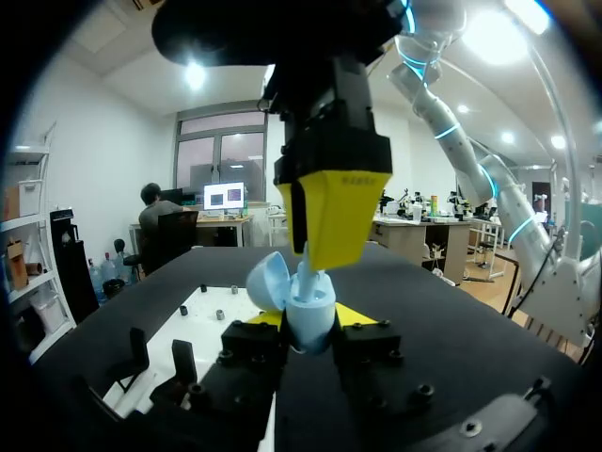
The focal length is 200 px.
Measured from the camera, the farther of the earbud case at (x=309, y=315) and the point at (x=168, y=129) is the point at (x=168, y=129).
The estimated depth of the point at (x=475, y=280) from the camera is 5.4 ft.
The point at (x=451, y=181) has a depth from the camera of 9.3 ft.
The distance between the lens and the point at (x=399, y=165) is 8.9 ft.
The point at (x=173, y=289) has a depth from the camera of 1.0 ft.
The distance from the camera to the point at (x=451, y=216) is 5.5 ft.
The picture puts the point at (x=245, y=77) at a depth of 5.9 ft.
